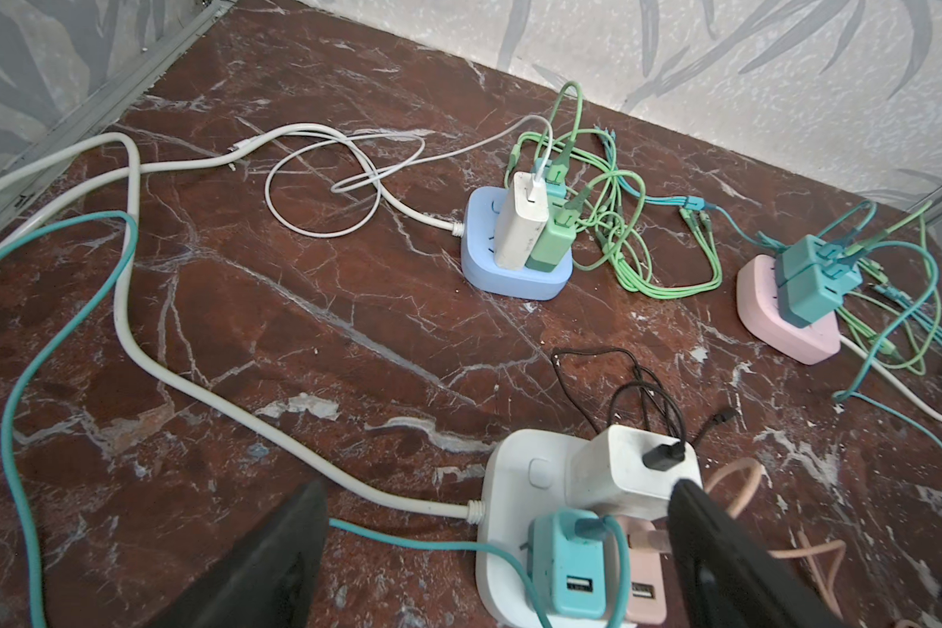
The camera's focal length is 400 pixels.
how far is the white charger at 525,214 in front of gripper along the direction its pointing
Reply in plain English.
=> Along the tool axis, the white charger at 525,214 sits beyond the tool tip by 0.215 m.
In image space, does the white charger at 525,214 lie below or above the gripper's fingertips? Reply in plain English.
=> The white charger at 525,214 appears above the gripper's fingertips in the picture.
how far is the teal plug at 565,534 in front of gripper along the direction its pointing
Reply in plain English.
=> Along the tool axis, the teal plug at 565,534 sits beyond the tool tip by 0.059 m.
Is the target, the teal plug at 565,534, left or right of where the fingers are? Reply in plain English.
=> In the photo, the teal plug at 565,534 is found to the right of the gripper.
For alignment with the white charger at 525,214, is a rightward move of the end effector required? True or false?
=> True.
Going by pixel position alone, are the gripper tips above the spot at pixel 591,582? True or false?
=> True.
